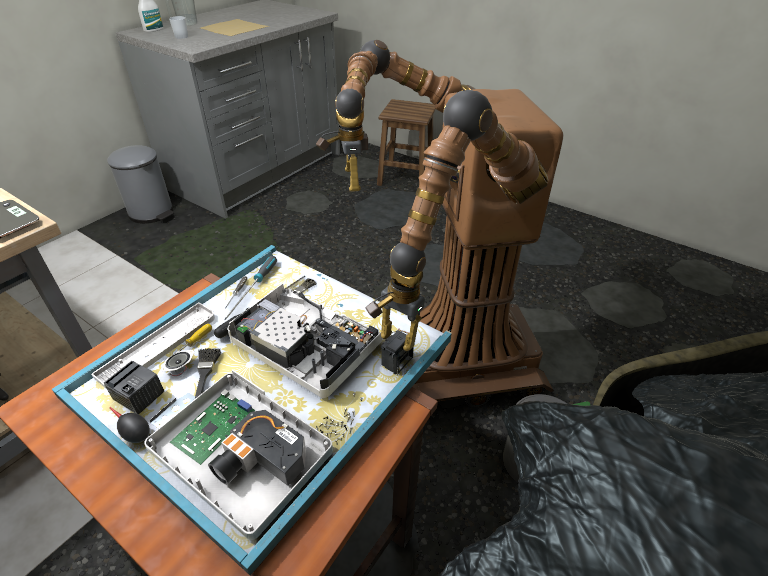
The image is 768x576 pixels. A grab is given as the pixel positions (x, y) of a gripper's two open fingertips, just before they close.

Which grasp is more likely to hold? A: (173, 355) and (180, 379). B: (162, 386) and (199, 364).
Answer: A

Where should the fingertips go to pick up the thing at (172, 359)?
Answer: [[161, 375], [198, 355]]

